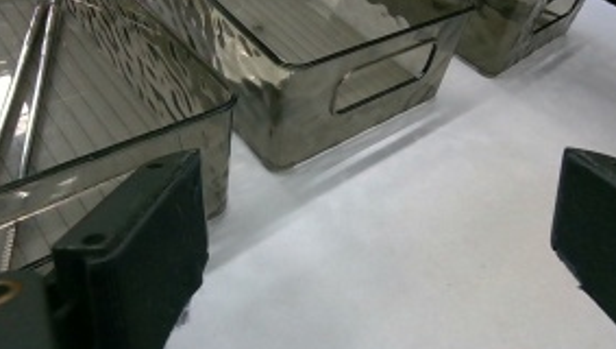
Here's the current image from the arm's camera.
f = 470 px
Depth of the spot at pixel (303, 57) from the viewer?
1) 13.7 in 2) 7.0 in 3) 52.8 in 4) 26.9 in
1) 13.7 in
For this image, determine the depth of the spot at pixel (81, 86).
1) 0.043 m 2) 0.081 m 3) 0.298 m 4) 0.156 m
3) 0.298 m
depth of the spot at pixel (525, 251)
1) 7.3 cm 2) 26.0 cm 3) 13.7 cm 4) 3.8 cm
2) 26.0 cm
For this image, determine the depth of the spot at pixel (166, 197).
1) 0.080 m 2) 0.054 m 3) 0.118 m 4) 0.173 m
1) 0.080 m
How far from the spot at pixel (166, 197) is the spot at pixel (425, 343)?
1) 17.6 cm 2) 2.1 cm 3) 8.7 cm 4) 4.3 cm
1) 17.6 cm
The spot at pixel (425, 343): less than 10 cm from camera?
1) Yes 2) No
2) No
